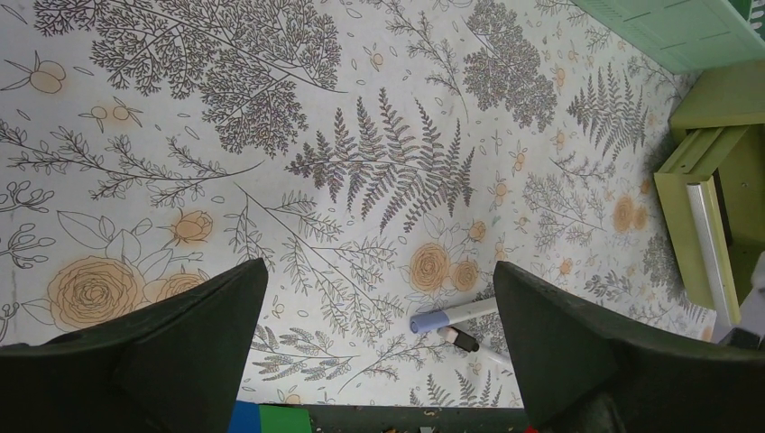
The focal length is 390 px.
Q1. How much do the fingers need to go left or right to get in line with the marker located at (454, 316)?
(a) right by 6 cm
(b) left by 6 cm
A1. a

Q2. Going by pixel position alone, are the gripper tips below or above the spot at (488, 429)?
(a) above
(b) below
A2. a

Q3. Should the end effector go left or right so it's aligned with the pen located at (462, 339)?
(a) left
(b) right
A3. b

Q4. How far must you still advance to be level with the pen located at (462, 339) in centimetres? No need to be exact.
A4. 5 cm

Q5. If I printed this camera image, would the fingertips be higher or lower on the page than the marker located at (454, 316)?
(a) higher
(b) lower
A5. a

